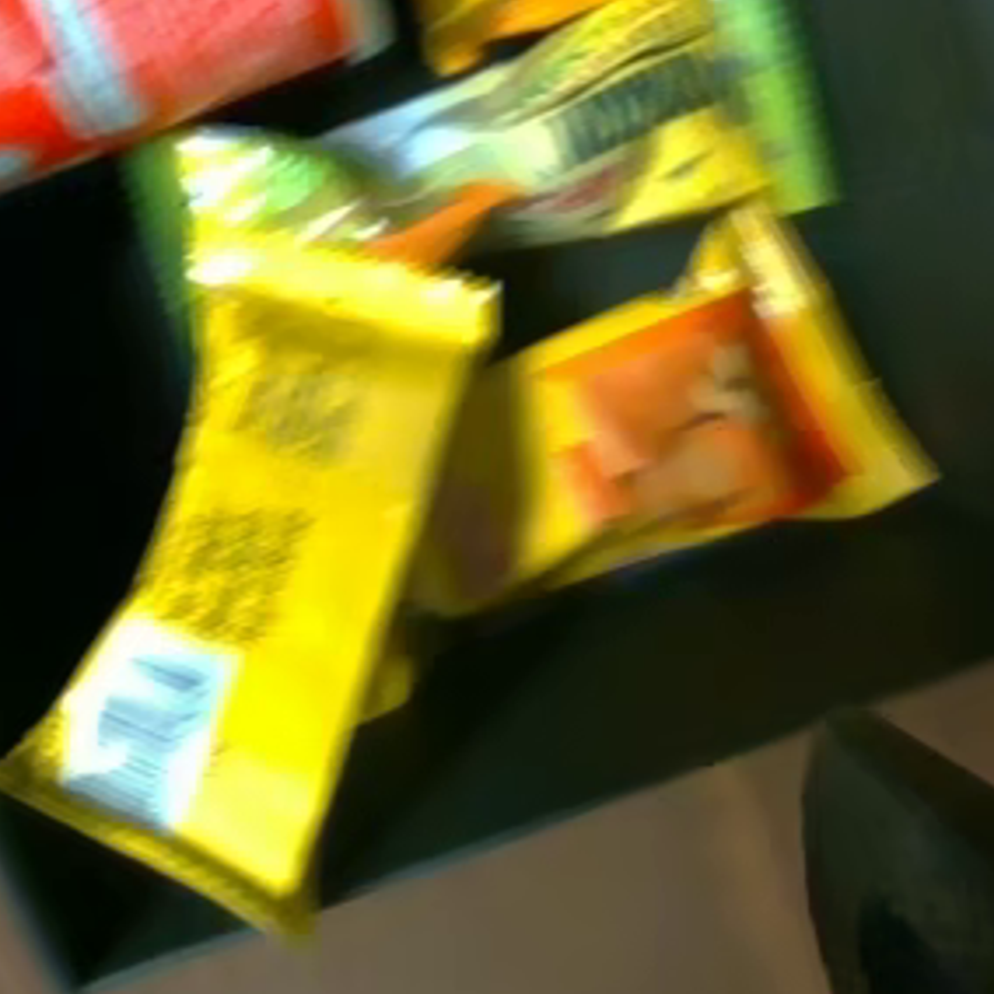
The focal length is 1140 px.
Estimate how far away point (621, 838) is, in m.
0.263
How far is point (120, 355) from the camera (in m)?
0.241
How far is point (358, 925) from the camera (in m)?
0.266
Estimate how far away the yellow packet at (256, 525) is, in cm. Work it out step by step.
Real size ≈ 10.2 cm
Edge pixels: (142, 860), (349, 257)
Size in the image = √((349 - 142)² + (860 - 257)²) = 638 px
Depth = focal length × real size / size in the image = 1140 × 10.2 / 638 = 18.2 cm
